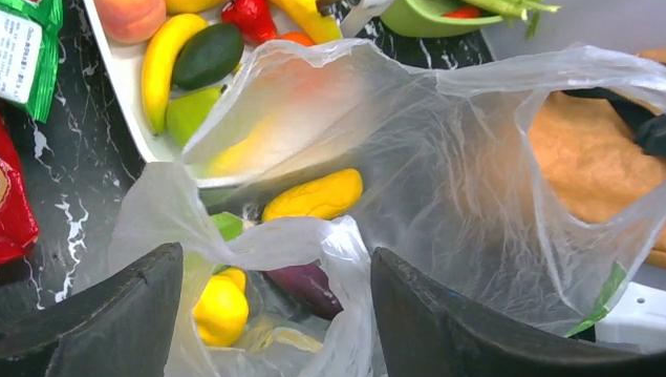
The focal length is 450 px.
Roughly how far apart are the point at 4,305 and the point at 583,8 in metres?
0.861

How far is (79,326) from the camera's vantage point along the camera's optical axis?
7.4 centimetres

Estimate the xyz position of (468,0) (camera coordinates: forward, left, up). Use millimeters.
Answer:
(741, -209, 293)

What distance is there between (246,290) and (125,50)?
0.997 ft

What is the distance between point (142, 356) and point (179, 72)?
0.440 m

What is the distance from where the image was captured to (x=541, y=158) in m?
0.646

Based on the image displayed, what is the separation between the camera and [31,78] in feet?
1.153

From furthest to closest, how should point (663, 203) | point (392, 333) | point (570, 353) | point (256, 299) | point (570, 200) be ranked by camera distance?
1. point (570, 200)
2. point (256, 299)
3. point (663, 203)
4. point (392, 333)
5. point (570, 353)

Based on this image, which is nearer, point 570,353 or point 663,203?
point 570,353

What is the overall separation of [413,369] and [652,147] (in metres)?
0.221

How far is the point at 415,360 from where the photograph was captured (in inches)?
3.95

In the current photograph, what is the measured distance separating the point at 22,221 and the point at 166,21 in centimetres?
27.7

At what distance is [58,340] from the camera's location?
0.213 ft

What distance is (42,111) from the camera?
359 mm

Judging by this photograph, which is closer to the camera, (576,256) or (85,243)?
(576,256)

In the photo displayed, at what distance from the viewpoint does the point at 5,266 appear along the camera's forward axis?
0.387 m

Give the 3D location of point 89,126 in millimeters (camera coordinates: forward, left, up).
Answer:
(459, 260, 66)

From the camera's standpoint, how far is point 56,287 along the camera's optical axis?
1.324 ft

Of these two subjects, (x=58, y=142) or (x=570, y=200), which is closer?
(x=58, y=142)

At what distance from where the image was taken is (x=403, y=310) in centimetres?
11.0

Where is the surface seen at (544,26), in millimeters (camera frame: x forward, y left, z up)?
(796, -347, 267)

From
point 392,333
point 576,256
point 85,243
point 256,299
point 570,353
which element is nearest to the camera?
point 570,353

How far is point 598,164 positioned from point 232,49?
0.499 m
